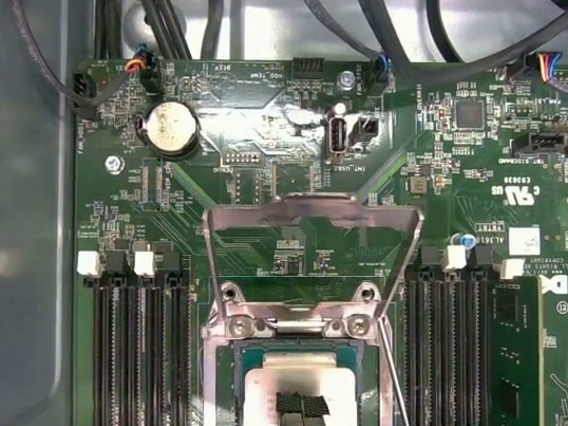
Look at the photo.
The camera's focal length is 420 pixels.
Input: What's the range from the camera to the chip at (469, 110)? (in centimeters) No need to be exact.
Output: 17 cm
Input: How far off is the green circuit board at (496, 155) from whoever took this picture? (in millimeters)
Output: 174 mm
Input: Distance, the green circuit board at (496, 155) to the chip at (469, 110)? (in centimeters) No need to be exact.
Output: 2 cm
